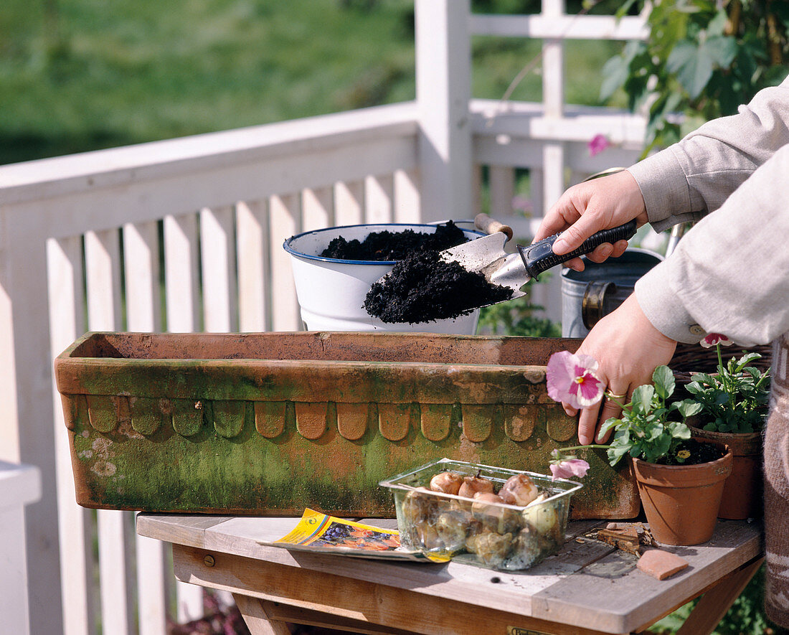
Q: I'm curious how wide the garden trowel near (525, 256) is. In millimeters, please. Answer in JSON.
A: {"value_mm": 79}
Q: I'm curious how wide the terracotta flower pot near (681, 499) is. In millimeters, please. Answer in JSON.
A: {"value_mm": 97}
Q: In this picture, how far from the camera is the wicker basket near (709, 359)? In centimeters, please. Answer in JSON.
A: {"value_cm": 175.0}
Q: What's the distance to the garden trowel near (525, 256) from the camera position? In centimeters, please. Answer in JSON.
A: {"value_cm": 165.8}
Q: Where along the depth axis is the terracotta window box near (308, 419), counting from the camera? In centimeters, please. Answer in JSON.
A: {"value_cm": 153.5}
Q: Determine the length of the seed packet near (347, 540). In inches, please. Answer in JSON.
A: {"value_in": 7.7}
